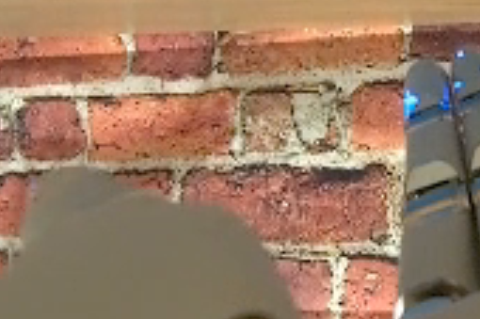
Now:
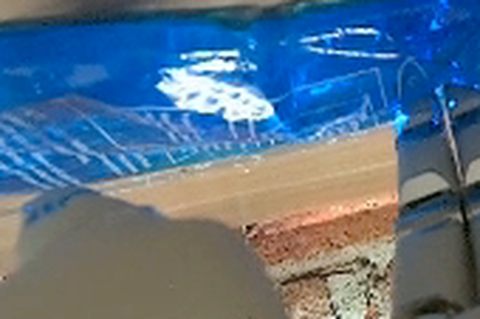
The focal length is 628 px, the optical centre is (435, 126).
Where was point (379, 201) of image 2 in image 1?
[353, 31]
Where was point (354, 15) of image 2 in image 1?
out of view
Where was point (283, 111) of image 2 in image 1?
out of view
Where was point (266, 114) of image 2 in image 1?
out of view
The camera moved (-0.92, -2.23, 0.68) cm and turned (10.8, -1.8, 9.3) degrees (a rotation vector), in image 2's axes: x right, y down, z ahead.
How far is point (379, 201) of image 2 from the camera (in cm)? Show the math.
In image 1: (353, 31)
Lens distortion: small, but non-square pixels can throw off triangulation
Estimated depth ≈ 54.1 cm
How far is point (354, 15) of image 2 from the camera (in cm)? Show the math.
In image 1: out of view, so can't triangulate
Estimated depth ≈ 14.4 cm
